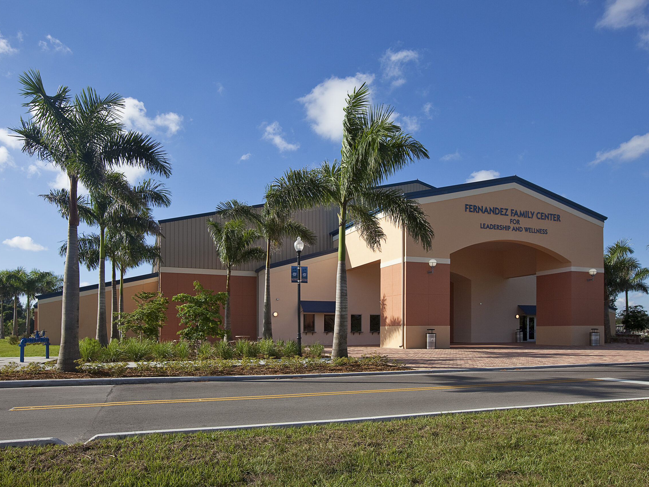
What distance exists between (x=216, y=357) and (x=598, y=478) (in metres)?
13.1

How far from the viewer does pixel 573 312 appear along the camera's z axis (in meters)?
26.6

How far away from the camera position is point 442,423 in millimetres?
6660

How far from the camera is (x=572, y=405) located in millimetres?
8173

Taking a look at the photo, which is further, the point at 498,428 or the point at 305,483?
the point at 498,428

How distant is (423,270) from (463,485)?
756 inches

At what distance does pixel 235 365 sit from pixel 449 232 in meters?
13.9

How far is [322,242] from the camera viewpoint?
3503cm

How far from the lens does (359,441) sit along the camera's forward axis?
5731mm

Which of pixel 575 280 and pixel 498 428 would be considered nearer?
pixel 498 428

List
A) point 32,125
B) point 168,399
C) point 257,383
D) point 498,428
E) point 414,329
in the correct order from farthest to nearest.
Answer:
point 414,329, point 32,125, point 257,383, point 168,399, point 498,428

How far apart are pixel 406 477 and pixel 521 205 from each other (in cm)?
2378

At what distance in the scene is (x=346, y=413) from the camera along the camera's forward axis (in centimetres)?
768

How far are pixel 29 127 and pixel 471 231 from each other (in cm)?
1973

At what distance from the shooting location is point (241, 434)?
19.5ft

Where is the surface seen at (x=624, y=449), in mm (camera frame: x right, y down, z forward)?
(3462, 2384, 5529)

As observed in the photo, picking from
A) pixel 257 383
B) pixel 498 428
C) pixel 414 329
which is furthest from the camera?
pixel 414 329

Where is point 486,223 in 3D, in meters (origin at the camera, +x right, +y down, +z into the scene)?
(8.47, -1.06, 24.86)

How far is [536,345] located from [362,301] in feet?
33.4

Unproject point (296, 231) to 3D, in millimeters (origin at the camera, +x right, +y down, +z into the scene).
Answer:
(-1384, -588, 23182)

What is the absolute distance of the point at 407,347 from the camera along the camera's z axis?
74.1 ft

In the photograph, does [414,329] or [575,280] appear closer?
[414,329]

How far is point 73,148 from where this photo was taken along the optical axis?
13177 mm
